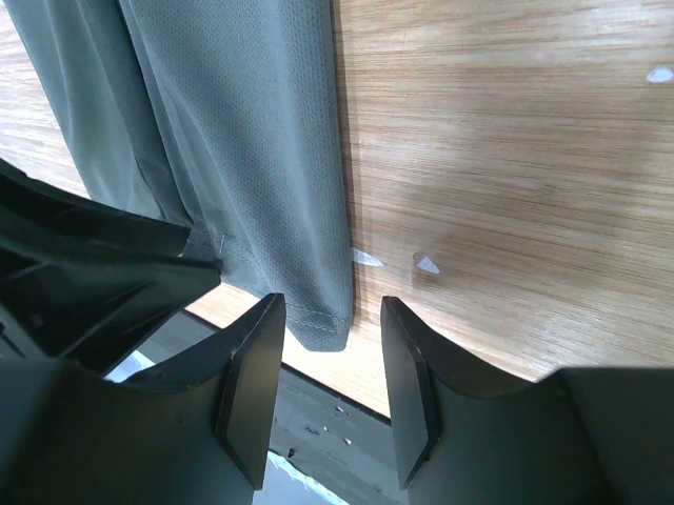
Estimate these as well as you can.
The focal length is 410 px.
A person stands in front of the camera, facing it. Which of their hands, left or right, is farther from the tiny white scrap at pixel (654,78)? right
Mirror this picture across its horizontal midline: is the tiny white scrap at pixel (654,78) now left or right of centre? right
